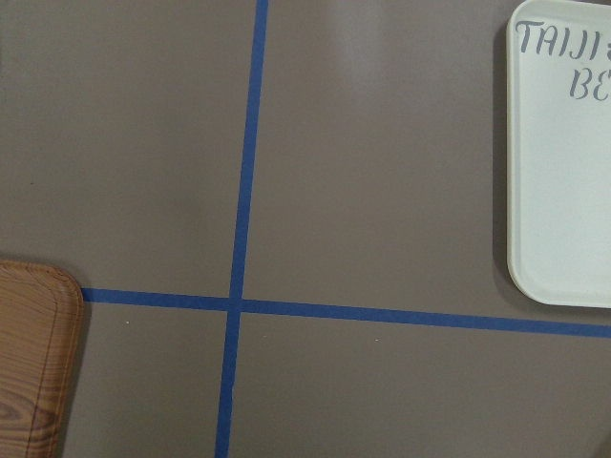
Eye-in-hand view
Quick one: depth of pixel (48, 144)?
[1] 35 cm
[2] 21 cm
[1] 35 cm
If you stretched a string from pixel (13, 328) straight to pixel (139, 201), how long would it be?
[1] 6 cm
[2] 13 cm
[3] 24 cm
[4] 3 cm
[2] 13 cm
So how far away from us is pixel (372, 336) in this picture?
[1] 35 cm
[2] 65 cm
[1] 35 cm
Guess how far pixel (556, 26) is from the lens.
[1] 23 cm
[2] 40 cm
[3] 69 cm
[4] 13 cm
[2] 40 cm
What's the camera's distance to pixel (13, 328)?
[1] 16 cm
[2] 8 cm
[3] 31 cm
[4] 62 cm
[3] 31 cm
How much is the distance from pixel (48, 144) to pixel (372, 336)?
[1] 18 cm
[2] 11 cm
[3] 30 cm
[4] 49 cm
[3] 30 cm
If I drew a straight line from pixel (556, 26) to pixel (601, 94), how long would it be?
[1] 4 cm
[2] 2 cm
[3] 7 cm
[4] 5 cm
[3] 7 cm
